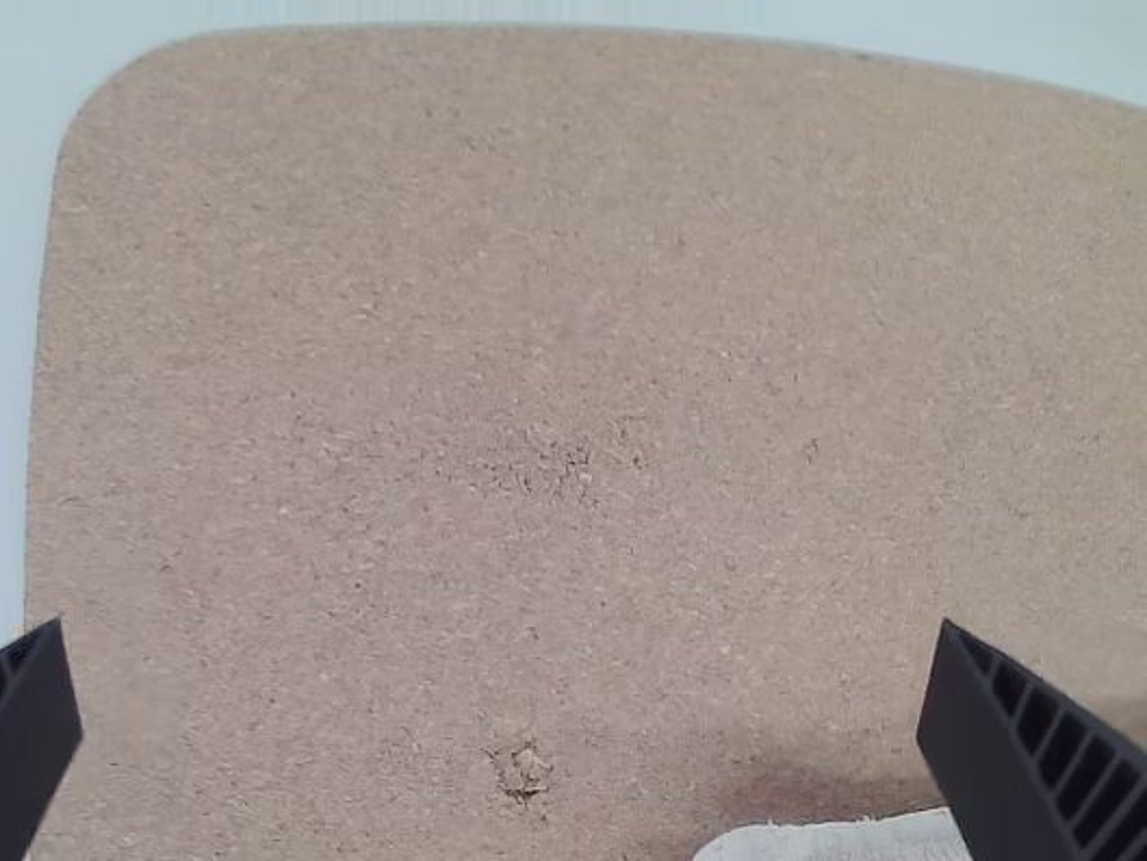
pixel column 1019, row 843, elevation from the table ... 16.9 centimeters
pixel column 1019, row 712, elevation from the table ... 16.7 centimeters
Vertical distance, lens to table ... 27.5 centimeters
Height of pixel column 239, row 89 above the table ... 0.0 centimeters
